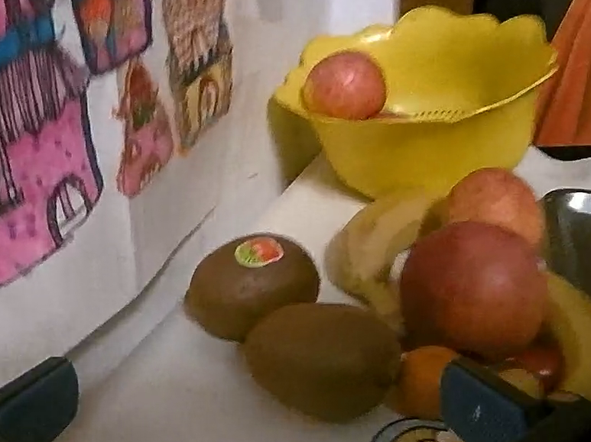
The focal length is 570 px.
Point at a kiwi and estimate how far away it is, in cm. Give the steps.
Position in the image: (328, 359)
Opposite edges: (257, 323), (388, 388)
Size in pixels = √((388 - 257)² + (388 - 323)²) = 146 px
Physical size ≈ 6.0 cm
Distance from the camera = focal length × physical size / size in pixels = 570 × 6.0 / 146 = 23.4 cm
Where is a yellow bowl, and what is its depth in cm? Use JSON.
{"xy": [464, 80], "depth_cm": 47.6}
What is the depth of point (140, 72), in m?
0.24
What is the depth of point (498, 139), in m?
0.35
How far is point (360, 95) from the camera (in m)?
0.40
